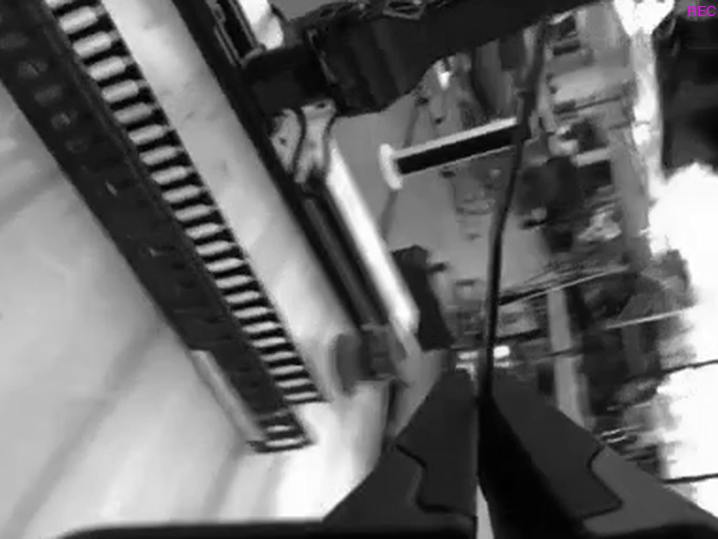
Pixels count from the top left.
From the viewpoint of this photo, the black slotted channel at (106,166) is 0.36 metres away.
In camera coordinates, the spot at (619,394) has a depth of 3.88 metres.
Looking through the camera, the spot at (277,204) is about 0.58 metres away.
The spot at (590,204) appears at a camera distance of 4.41 metres.
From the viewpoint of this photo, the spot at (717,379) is 3.70 metres away.
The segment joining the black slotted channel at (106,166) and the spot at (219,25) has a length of 0.22 metres.
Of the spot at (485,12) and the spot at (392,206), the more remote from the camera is the spot at (392,206).
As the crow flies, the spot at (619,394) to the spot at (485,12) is 3.92 metres.
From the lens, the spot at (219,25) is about 0.52 metres away.
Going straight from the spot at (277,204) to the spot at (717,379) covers 4.01 metres.
